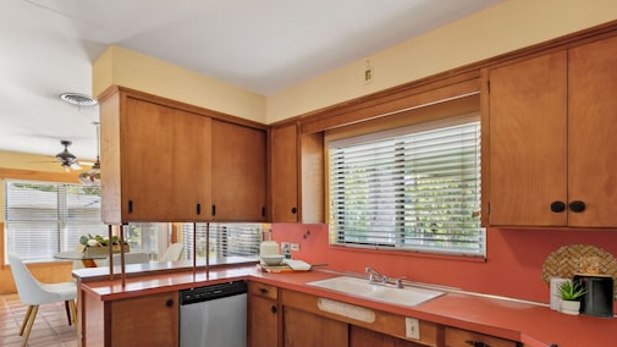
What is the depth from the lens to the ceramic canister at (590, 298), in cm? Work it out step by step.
Opposite edges: (593, 275), (593, 316)
True size across the view ≈ 20.0 cm
Size in pixels = 316 - 275 = 41 px
Focal length ≈ 340 px
Depth = focal length * true size / size in pixels = 340 * 20.0 / 41 = 165.9 cm
